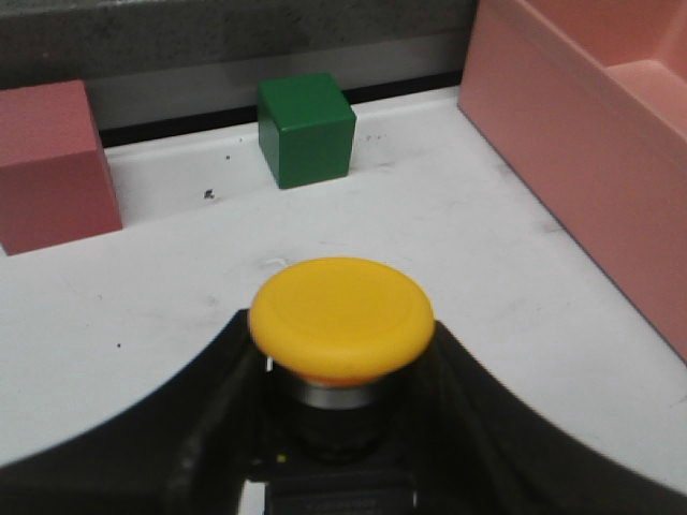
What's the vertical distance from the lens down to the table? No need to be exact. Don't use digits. twenty-five centimetres
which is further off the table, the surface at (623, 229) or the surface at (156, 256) the surface at (623, 229)
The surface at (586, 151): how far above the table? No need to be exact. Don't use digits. six centimetres
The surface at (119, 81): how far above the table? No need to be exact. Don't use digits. five centimetres
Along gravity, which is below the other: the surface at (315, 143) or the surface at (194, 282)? the surface at (194, 282)
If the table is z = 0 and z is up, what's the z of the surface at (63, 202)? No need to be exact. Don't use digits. three centimetres
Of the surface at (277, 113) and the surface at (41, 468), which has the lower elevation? the surface at (277, 113)
